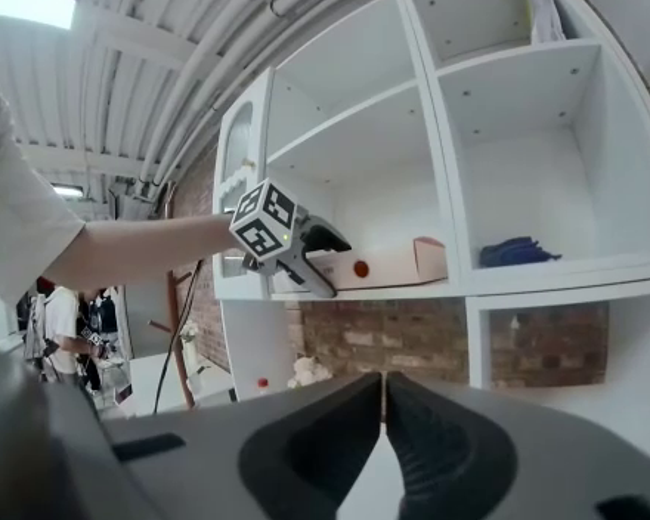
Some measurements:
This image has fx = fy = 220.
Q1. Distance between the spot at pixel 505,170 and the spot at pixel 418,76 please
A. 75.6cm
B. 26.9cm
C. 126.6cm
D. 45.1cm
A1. B.

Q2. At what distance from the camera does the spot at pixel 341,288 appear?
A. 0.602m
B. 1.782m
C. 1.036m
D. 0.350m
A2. D.

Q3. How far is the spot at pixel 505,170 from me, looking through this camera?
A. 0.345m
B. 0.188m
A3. A.

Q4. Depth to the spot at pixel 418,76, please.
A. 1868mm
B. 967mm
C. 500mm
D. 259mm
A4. D.

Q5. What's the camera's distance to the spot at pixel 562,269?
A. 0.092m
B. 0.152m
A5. B.

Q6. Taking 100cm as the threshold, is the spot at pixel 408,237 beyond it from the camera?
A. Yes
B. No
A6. B.

